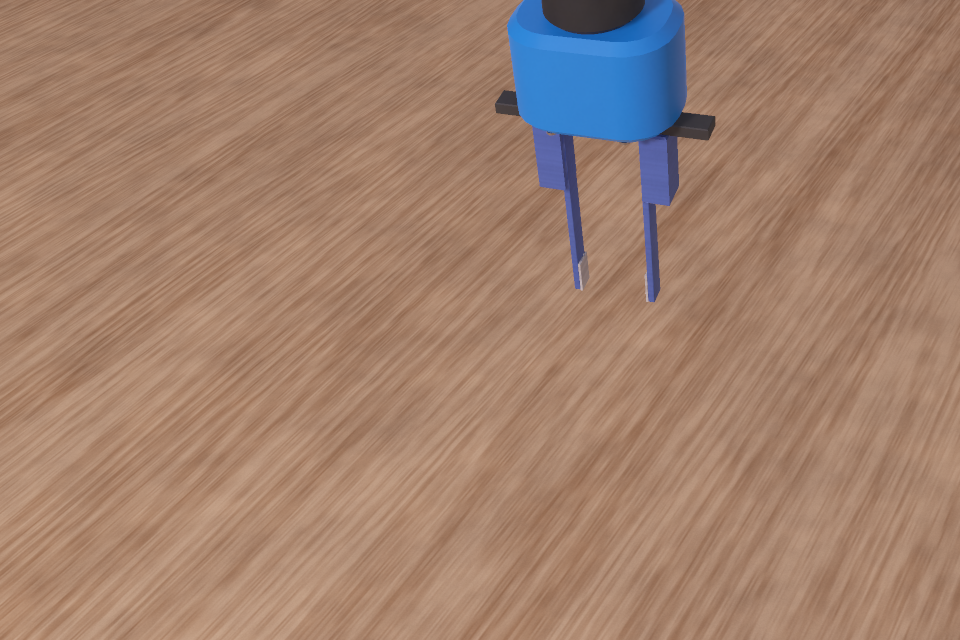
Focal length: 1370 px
(1) Which would the camera see as farther away: pixel (630, 297) or pixel (667, 176)?
Solution: pixel (630, 297)
(2) So how far is pixel (544, 39) from pixel (493, 133)?
Solution: roughly 67.6 centimetres
(3) How far off is pixel (598, 29) from whoever took this picture?
Solution: roughly 56.6 centimetres
(4) If I drew a straight line from pixel (598, 29) to pixel (151, 43), how long would it be?
Solution: roughly 103.8 centimetres
